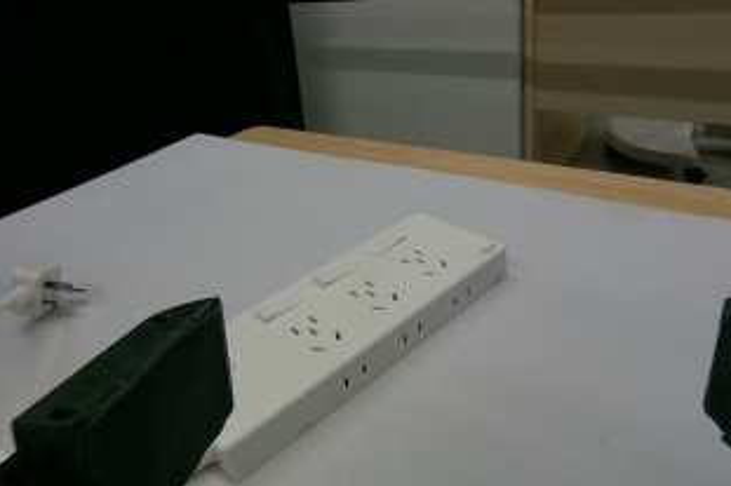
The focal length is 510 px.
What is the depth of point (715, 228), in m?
0.38
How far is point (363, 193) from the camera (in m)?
0.48
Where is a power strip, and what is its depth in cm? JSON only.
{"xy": [318, 339], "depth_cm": 28.4}
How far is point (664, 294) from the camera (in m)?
0.32
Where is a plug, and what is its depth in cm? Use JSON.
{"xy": [48, 294], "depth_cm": 36.3}
